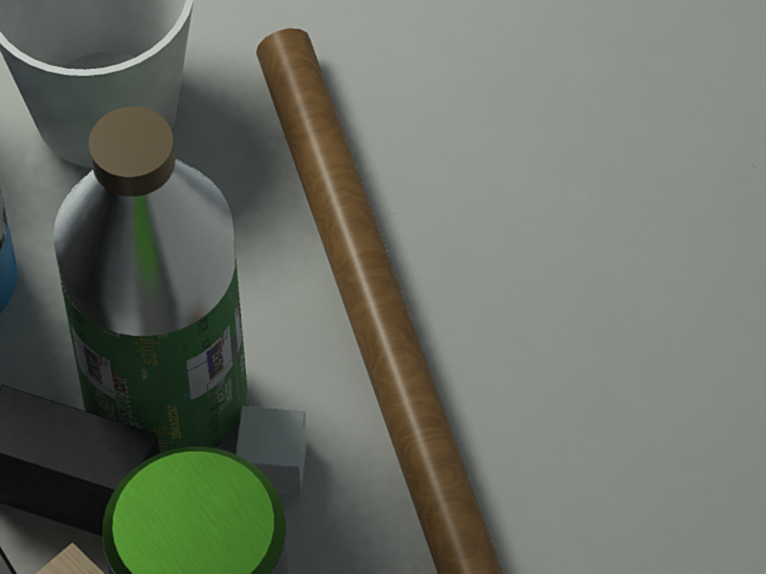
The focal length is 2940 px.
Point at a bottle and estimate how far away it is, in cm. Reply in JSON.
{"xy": [152, 288], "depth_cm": 107.7}
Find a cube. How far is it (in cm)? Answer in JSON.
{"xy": [275, 445], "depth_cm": 118.0}
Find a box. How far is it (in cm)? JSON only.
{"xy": [64, 458], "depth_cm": 115.4}
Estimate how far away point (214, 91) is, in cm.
130.0
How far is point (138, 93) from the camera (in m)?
1.223
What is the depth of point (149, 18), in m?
1.280
